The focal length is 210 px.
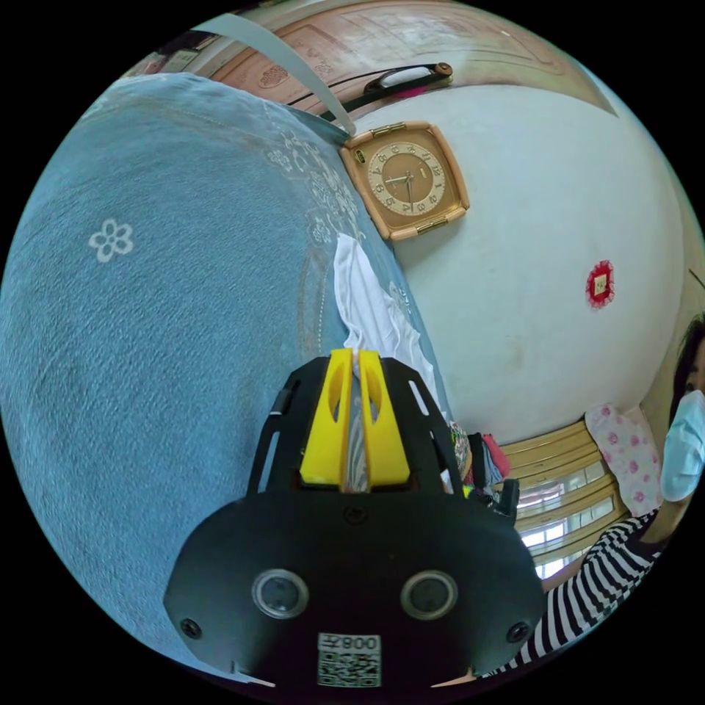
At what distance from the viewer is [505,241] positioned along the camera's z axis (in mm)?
678

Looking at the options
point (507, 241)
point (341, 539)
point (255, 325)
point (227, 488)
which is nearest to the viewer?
point (341, 539)

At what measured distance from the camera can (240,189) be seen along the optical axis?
0.144 meters

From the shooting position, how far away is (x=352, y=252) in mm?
321

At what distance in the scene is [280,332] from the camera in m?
0.169

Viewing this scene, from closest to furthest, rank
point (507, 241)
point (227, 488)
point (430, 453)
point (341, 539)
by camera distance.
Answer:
point (341, 539) < point (430, 453) < point (227, 488) < point (507, 241)

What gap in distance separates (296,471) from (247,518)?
0.023 metres

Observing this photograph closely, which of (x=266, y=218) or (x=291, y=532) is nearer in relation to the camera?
(x=291, y=532)

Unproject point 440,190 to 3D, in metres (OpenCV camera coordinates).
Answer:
(0.342, -0.683, 0.626)

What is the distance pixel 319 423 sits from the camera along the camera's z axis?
7.9 centimetres

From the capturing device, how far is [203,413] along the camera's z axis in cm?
9.5

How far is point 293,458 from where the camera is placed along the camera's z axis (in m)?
0.066

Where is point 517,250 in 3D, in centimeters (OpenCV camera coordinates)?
(73.3, -49.3, 68.5)

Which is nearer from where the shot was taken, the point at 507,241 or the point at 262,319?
the point at 262,319

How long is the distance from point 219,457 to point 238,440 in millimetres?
17

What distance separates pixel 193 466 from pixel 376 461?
9.7 centimetres

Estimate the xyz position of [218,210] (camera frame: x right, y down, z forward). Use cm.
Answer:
(-11.5, -12.4, 12.2)

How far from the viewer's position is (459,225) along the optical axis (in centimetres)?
69.1

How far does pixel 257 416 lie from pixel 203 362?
5.1 centimetres

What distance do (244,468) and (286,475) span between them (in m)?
0.072

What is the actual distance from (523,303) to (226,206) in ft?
3.961

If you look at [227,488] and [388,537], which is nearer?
[388,537]

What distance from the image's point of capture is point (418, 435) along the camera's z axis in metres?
0.074
